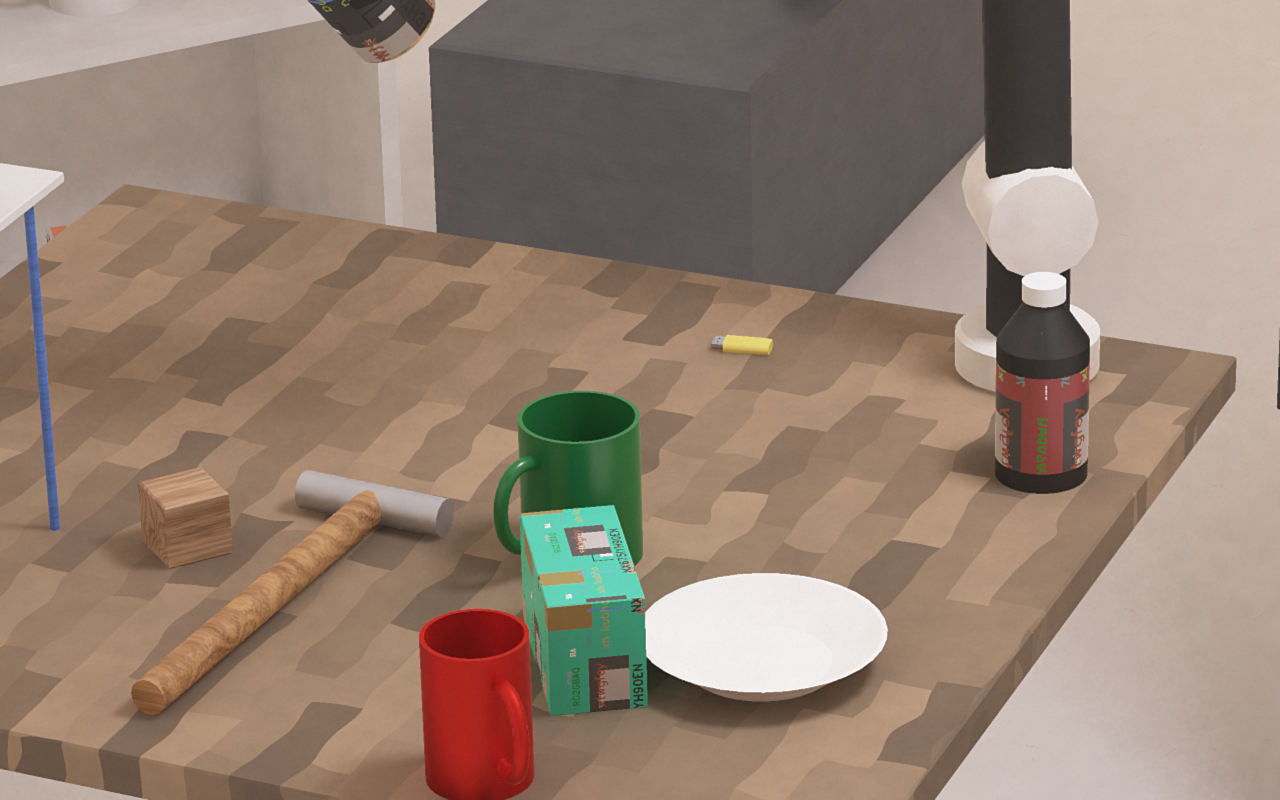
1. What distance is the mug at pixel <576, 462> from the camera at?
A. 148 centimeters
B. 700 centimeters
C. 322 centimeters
C. 322 centimeters
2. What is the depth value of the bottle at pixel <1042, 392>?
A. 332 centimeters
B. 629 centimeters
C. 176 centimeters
A. 332 centimeters
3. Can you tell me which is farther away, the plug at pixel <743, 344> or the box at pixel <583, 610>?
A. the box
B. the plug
B. the plug
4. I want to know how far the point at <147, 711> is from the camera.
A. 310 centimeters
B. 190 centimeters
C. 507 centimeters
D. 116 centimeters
A. 310 centimeters
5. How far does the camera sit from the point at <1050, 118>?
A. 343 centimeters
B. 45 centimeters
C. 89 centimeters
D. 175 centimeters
A. 343 centimeters
